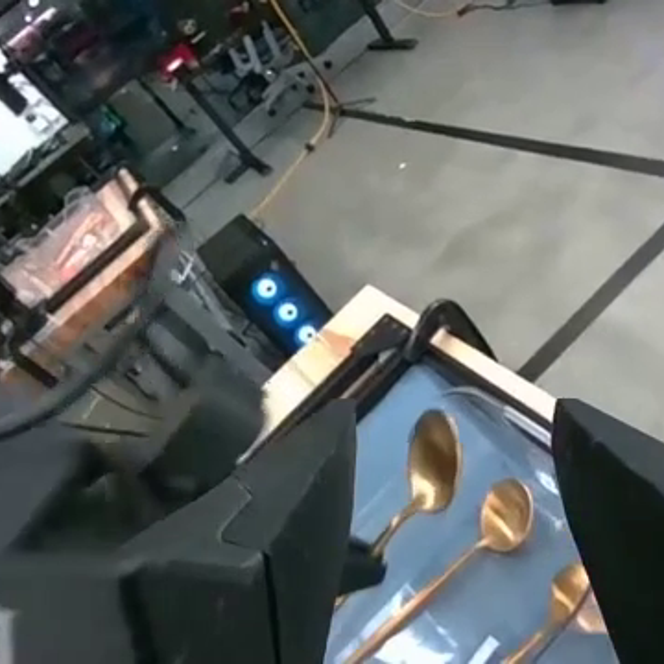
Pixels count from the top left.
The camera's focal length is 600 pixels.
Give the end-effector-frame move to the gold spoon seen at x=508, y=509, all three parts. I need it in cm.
right by 6.0 / down by 22.5 / forward by 27.0
